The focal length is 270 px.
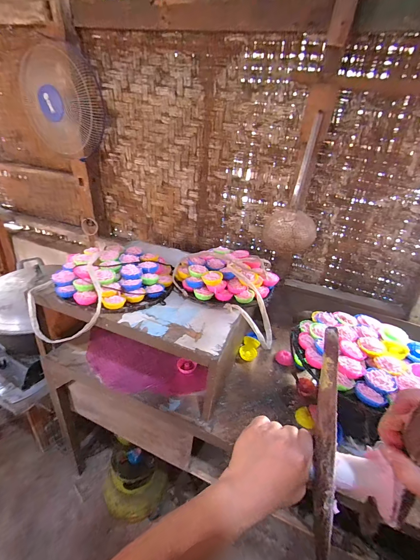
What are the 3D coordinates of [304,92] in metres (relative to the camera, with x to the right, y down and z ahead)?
(0.317, -0.631, 0.893)

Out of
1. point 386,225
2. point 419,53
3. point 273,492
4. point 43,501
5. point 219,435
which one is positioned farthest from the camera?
point 43,501

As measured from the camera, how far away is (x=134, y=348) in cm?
92.5

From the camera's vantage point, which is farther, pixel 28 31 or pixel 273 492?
pixel 28 31

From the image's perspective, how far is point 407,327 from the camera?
102.8cm

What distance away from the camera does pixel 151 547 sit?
0.856 ft

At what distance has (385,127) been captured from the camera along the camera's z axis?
0.859m

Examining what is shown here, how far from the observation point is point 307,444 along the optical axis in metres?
0.297

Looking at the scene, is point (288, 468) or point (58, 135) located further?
point (58, 135)

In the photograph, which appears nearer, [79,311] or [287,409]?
[79,311]

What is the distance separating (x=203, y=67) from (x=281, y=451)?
118.9cm

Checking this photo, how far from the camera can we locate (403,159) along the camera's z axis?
88.7cm

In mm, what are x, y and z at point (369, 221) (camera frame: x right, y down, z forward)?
(601, -220, 1001)

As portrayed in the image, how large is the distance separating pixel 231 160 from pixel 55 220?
3.737 ft

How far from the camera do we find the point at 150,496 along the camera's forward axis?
1062mm

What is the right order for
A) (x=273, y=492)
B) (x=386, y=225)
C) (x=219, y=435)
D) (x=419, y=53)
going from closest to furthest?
1. (x=273, y=492)
2. (x=219, y=435)
3. (x=419, y=53)
4. (x=386, y=225)

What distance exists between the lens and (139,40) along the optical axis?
3.311ft

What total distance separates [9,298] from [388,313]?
1.468 metres

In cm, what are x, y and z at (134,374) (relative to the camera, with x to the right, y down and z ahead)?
(-24.3, 30.2, 85.0)

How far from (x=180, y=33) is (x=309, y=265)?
1.003 metres

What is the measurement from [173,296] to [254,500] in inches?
24.05

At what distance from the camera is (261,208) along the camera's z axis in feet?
3.656

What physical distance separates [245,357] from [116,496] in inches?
29.38
